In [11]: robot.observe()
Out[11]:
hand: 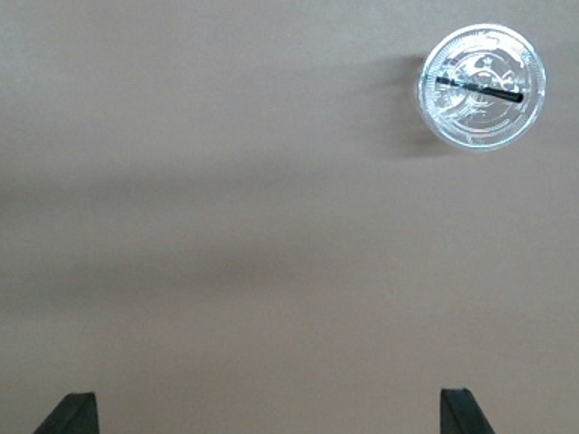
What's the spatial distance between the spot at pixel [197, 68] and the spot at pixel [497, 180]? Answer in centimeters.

Roughly 33.0cm in a straight line.

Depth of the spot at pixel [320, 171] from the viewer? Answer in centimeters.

Roughly 60.4cm from the viewpoint.

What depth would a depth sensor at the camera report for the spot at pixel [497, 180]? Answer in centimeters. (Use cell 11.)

Roughly 59.4cm.

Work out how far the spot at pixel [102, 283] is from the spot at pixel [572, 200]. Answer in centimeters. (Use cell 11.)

It's about 51.1cm.

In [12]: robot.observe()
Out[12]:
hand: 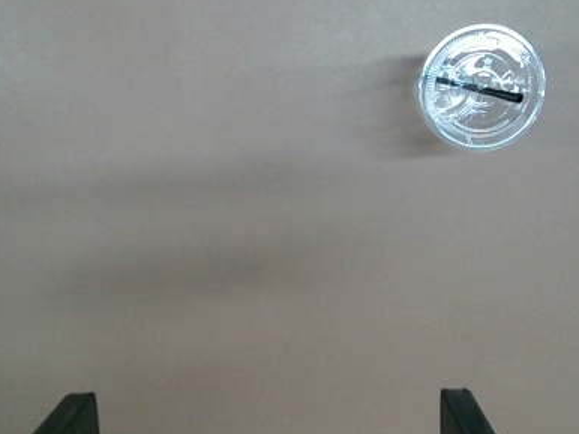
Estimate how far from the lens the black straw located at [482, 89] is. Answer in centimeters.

About 43.2cm.

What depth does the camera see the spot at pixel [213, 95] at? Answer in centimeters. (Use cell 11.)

I'd estimate 59.3cm.

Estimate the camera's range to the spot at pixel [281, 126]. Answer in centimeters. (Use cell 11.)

About 59.6cm.

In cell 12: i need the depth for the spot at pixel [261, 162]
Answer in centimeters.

Looks like 60.6cm.

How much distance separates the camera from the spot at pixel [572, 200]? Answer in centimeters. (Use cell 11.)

Depth: 59.3cm.

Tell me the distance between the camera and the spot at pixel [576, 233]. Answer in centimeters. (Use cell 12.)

It's about 60.1cm away.

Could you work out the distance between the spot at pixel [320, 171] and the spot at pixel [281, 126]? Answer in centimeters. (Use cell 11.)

Around 6.2cm, point to point.

